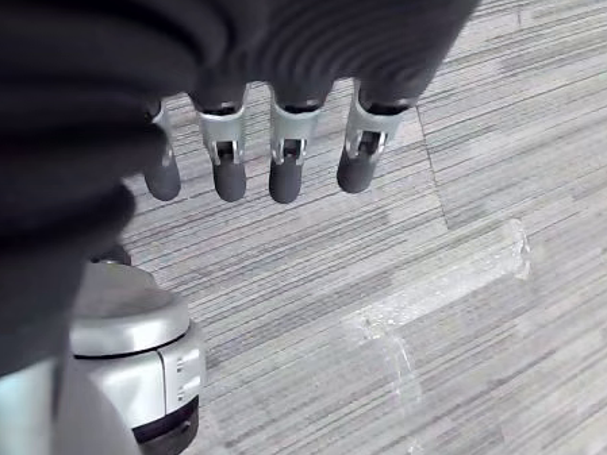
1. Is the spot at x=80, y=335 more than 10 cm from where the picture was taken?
yes
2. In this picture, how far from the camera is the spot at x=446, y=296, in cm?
approximately 72.7 cm
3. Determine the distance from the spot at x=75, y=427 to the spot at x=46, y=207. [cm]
approximately 12.6 cm
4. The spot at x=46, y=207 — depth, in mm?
approximately 58 mm
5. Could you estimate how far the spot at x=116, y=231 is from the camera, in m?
approximately 0.075 m
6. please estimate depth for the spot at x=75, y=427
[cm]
approximately 14.5 cm
